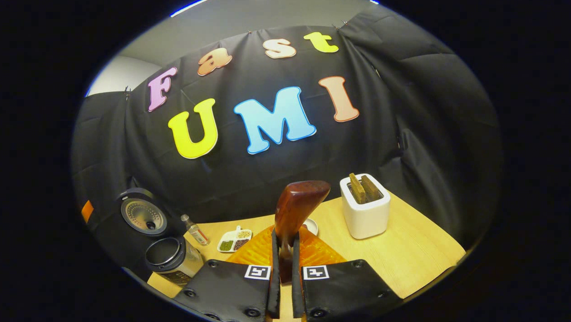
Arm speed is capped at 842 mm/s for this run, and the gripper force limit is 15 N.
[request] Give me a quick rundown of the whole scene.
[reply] A gripper is holding a reddish-brown wooden utensil over a light wood table. A white square container, a small dish with separate compartments and a round dark-topped container are on the table. Behind it, a black cloth backdrop carries large colourful letters.
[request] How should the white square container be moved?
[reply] Keep it upright, grip the sides
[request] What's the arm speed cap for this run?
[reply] 842 mm/s
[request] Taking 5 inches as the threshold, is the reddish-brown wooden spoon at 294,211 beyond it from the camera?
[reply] No
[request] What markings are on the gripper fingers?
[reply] Each finger has a square black-and-white fiducial-style tag.
